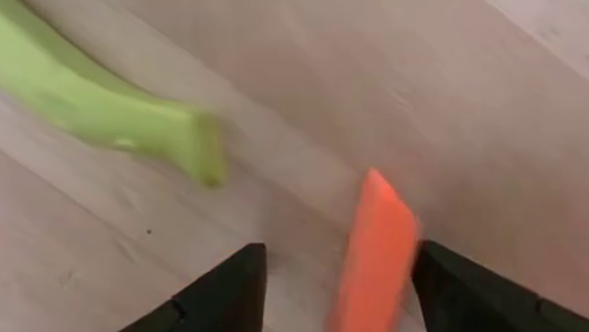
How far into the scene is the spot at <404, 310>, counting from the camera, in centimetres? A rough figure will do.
10
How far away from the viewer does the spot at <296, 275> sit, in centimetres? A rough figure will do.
10
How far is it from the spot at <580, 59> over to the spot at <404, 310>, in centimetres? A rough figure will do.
6
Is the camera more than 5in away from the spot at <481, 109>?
No
